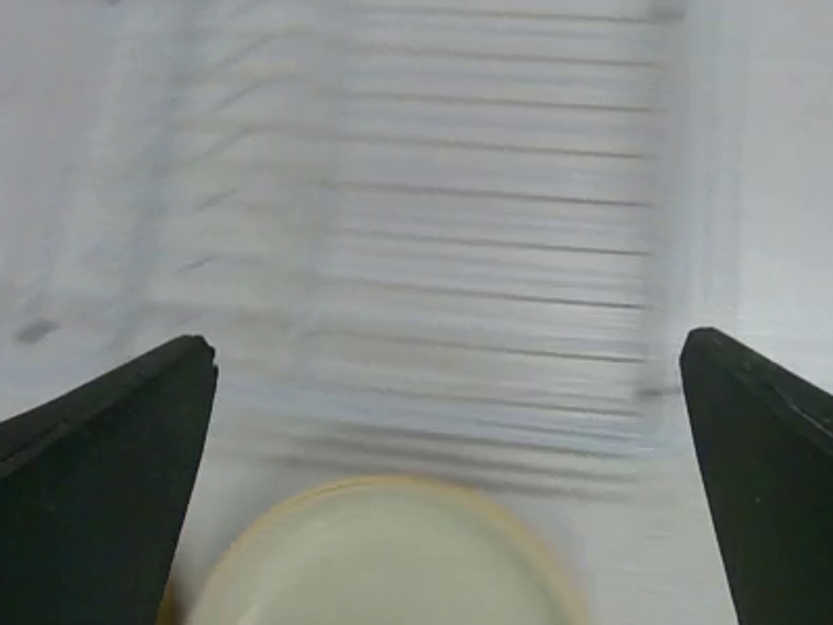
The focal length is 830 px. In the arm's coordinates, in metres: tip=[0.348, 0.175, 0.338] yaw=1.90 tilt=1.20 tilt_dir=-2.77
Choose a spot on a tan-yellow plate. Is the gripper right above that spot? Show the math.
Tan-yellow plate: at (384, 607)
Going straight down, the gripper lands at: (523, 465)
Gap right in the image ≈ -0.068 m
Gap up in the image ≈ -0.069 m
Image right, in the arm's axes = (cos(yaw), sin(yaw)) = (cos(1.90), sin(1.90)) = (-0.323, 0.946)
Image up, in the arm's axes = (-sin(yaw), cos(yaw)) = (-0.946, -0.323)
Move = gap right · image right + gap up · image up = -0.068 · (-0.323, 0.946) + (-0.069) · (-0.946, -0.323) = (0.087, -0.042) m
Goal = tip + move = (0.348, 0.175) + (0.087, -0.042) = (0.435, 0.133) m
Length of the move = √(0.087² + (-0.042)²) = 0.097 m
Lined up (within 0.02 m)? 0.097 ≥ 0.02, so no
